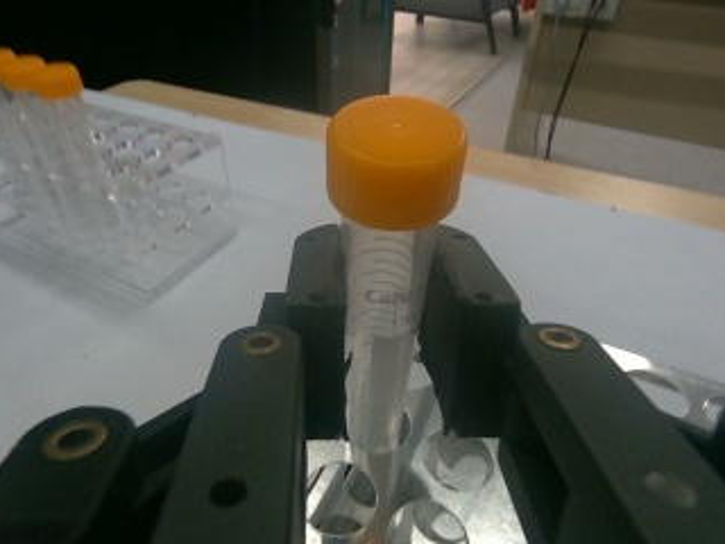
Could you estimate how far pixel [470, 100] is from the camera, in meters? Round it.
approx. 2.52 meters
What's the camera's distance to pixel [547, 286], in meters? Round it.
approx. 0.30 meters
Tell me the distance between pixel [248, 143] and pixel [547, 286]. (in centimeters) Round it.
approx. 29 centimeters
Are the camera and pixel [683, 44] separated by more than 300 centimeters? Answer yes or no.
no
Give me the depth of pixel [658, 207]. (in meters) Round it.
approx. 0.42 meters
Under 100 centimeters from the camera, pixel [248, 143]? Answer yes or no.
yes
